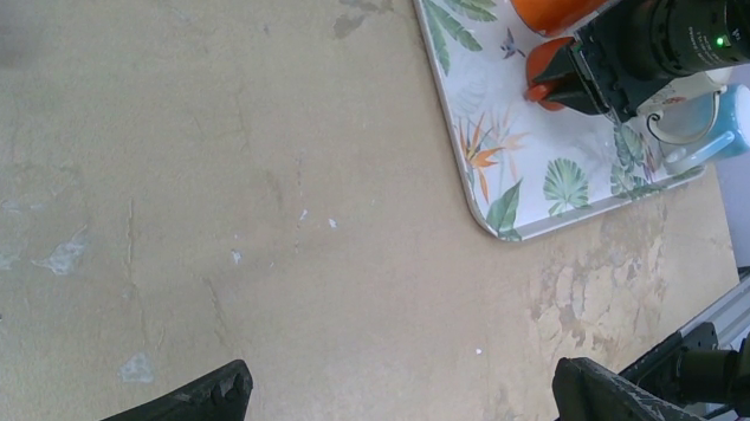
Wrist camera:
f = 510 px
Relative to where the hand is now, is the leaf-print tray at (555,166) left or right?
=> Right
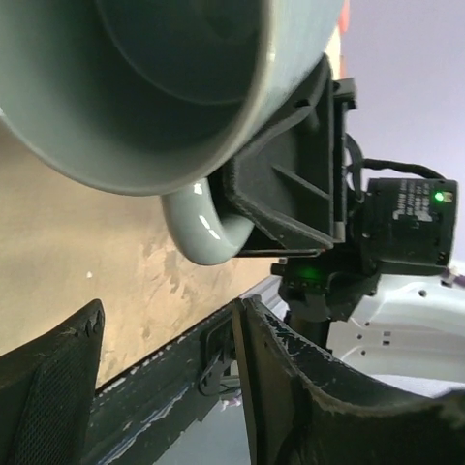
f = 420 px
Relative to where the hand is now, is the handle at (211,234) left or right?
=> Right
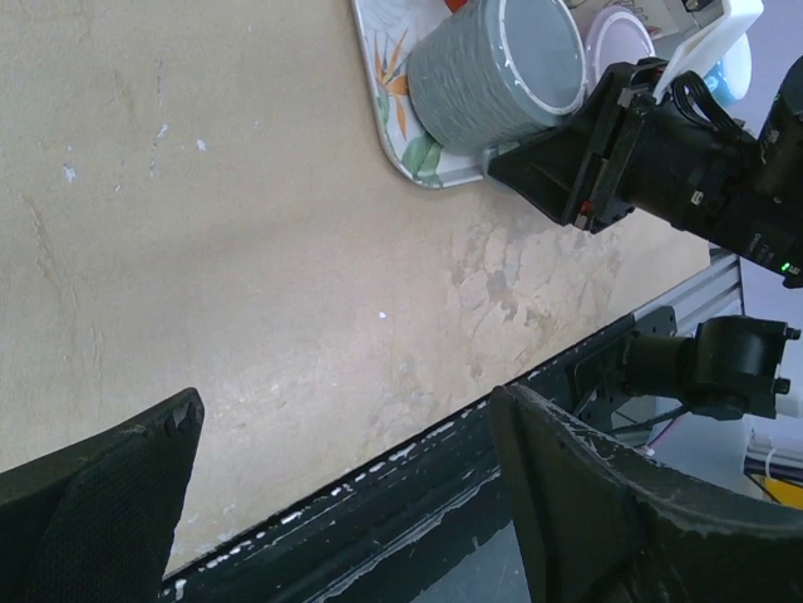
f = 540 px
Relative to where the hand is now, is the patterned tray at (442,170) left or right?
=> Right
